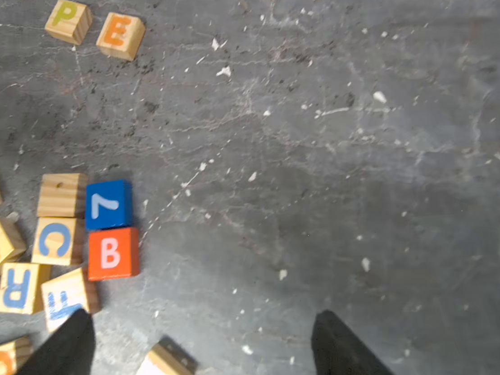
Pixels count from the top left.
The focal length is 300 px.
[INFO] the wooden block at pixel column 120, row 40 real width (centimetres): 3.3
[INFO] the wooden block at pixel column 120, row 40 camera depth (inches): 9.6
